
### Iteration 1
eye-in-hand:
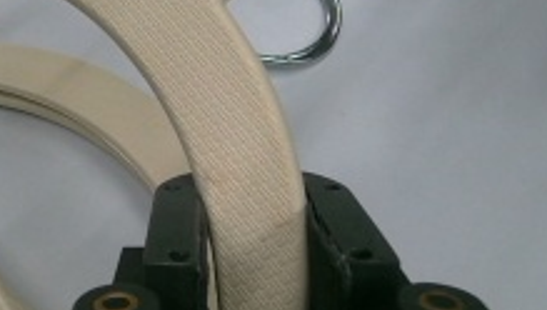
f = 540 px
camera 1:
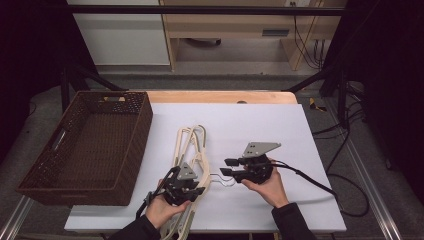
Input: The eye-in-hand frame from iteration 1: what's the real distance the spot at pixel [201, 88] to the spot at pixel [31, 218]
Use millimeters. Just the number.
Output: 82

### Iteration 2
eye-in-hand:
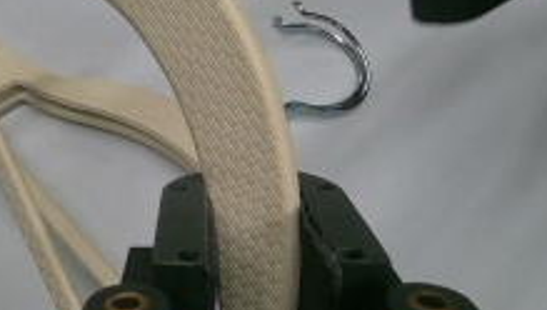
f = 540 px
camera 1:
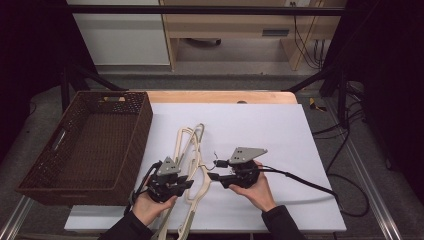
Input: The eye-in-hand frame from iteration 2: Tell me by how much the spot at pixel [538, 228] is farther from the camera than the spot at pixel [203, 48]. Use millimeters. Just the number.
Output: 134
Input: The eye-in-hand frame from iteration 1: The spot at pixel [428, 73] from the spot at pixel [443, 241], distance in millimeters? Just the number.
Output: 59
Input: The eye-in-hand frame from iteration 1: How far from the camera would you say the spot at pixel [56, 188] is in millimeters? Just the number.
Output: 146
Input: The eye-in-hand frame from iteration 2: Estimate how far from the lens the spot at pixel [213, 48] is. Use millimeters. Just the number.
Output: 89
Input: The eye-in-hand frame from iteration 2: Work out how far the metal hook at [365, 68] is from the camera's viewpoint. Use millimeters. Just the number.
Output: 247
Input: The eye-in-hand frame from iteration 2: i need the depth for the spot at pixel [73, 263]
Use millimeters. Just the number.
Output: 172
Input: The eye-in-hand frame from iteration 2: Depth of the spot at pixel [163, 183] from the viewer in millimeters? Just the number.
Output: 195
